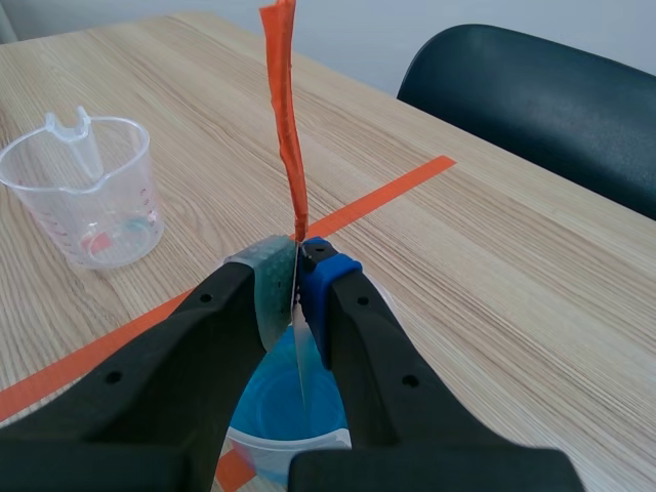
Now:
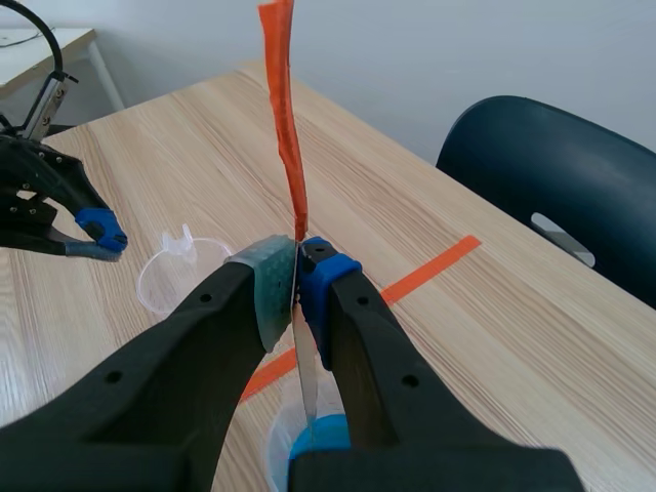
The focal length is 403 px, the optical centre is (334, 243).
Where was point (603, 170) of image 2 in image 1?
[579, 90]
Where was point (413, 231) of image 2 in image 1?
[377, 151]
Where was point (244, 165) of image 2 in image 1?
[173, 93]
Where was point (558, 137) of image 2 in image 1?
[528, 61]
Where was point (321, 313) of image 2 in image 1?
on the gripper
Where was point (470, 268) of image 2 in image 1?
[447, 184]
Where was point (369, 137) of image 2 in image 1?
[321, 73]
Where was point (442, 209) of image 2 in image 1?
[408, 133]
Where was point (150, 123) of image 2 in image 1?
[56, 54]
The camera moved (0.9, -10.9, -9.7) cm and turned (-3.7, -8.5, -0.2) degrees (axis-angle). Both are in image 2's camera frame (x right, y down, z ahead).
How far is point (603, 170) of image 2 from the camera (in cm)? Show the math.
Same point in image 1: (579, 90)
Lens distortion: small
Without the rotation = (579, 90) rotated by (3.7, 8.5, 0.2) degrees = (680, 41)
Parallax in y = 41 − 170 = -129 px
Pixels from centre = 41 − 243 = -202 px
Depth = (focal length × move down − pixels from centre × move ahead) ÷ parallax = (403 × (-10.9) − (-202) × (-9.7)) ÷ (-129) = (-4392.7 − 1959.4) ÷ (-129) = -6352.1 ÷ (-129) = 49.2 cm
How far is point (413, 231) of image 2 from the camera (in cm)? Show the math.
Same point in image 1: (377, 151)
Lens distortion: small
Without the rotation = (377, 151) rotated by (3.7, 8.5, 0.2) degrees = (441, 120)
Parallax in y = 120 − 231 = -111 px
Pixels from centre = 120 − 243 = -123 px
Depth = (focal length × move down − pixels from centre × move ahead) ÷ parallax = (403 × (-10.9) − (-123) × (-9.7)) ÷ (-111) = (-4392.7 − 1193.1) ÷ (-111) = -5585.8 ÷ (-111) = 50.3 cm
